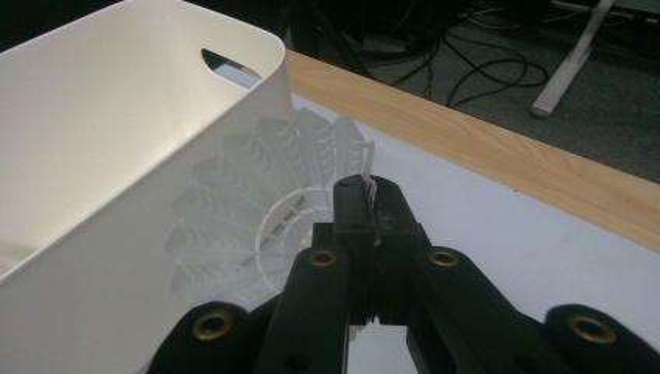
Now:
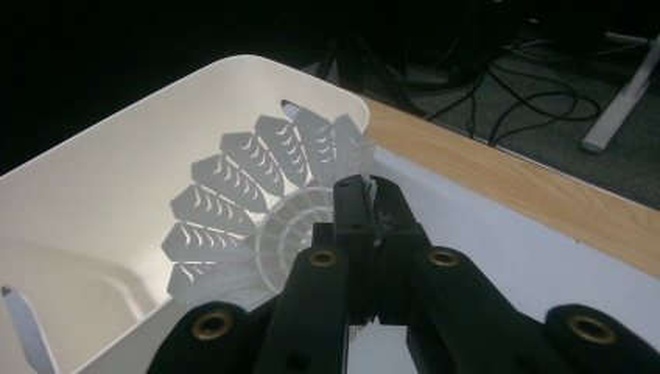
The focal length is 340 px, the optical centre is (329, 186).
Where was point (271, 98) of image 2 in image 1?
[190, 48]
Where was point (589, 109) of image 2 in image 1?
[537, 76]
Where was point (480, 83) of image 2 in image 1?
[436, 51]
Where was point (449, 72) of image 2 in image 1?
[405, 41]
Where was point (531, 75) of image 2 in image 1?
[485, 43]
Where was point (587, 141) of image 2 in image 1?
[536, 106]
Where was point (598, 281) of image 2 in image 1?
[534, 227]
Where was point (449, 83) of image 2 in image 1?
[406, 52]
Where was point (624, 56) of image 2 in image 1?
[569, 24]
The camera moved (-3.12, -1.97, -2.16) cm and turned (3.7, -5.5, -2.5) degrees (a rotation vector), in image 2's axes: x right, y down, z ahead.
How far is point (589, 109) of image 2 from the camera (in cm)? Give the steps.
Match in image 1: (537, 76)
Lens distortion: small
With the camera's turn undone = (537, 76) rotated by (-3.7, 5.5, 2.5) degrees = (585, 104)
Parallax in y = 104 - 109 = -5 px, too small to triangulate
Depth by eye ≈ 134.8 cm
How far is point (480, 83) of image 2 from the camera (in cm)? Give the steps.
Match in image 1: (436, 51)
Lens distortion: small
With the camera's turn undone = (436, 51) rotated by (-3.7, 5.5, 2.5) degrees = (476, 77)
Parallax in y = 77 - 83 = -6 px, too small to triangulate
Depth by eye ≈ 156.8 cm
